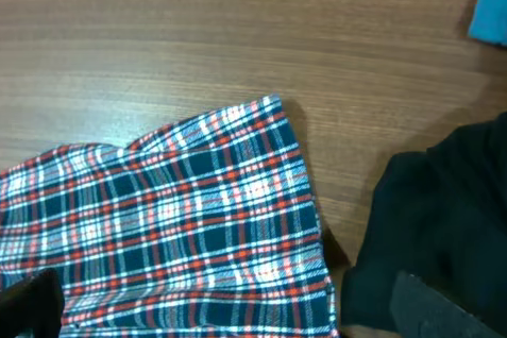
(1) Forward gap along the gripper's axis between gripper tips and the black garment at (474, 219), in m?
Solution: 0.095 metres
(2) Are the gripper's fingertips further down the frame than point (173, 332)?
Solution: no
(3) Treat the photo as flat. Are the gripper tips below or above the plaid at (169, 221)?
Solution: below
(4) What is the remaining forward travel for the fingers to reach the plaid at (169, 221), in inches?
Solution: 7.8 inches
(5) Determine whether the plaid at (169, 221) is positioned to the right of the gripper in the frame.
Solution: no
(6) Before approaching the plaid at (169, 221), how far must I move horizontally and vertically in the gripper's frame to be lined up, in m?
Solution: 0.064 metres left, 0.116 metres down
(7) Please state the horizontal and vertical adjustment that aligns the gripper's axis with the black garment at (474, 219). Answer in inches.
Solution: 5.4 inches right, 1.7 inches down
